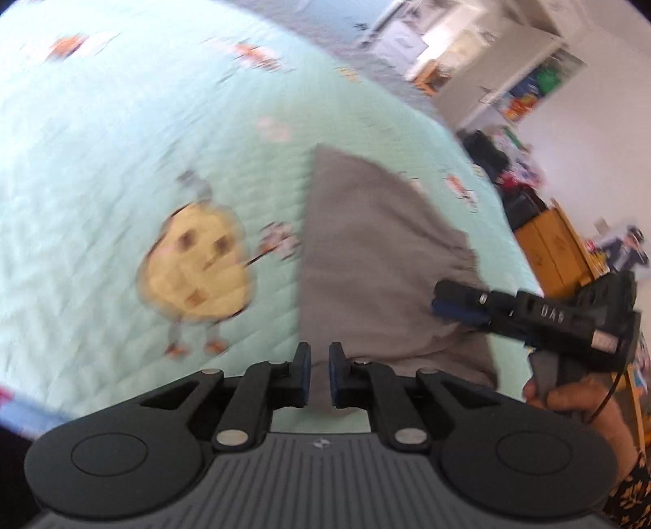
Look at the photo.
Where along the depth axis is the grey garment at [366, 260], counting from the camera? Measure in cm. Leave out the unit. 27.2
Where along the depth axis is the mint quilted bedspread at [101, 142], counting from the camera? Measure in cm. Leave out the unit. 18.8
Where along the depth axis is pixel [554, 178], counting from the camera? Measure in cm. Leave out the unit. 168.1
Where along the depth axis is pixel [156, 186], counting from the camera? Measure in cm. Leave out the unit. 20.3
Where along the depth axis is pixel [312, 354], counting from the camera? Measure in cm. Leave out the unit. 20.1
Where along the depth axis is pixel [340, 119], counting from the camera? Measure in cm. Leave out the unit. 48.3
